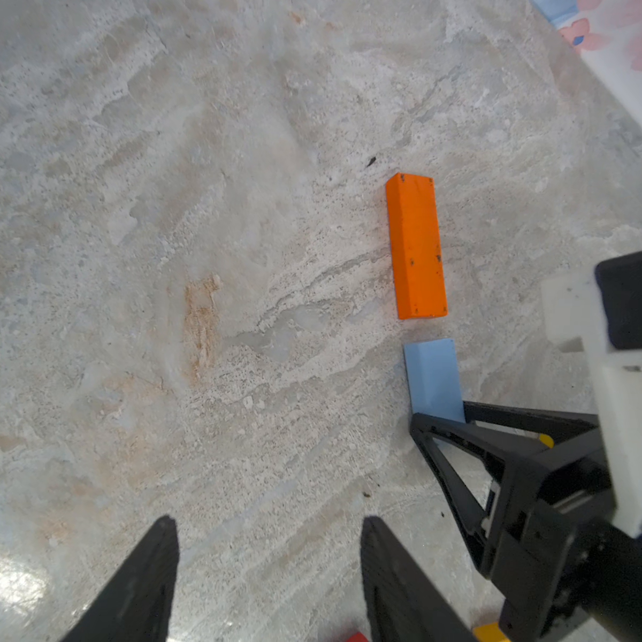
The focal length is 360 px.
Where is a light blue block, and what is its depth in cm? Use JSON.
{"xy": [434, 377], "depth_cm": 22.2}
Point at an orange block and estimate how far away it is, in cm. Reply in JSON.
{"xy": [409, 190], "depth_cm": 23.4}
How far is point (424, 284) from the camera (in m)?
0.228
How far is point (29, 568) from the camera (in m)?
0.159
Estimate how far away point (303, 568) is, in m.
0.197
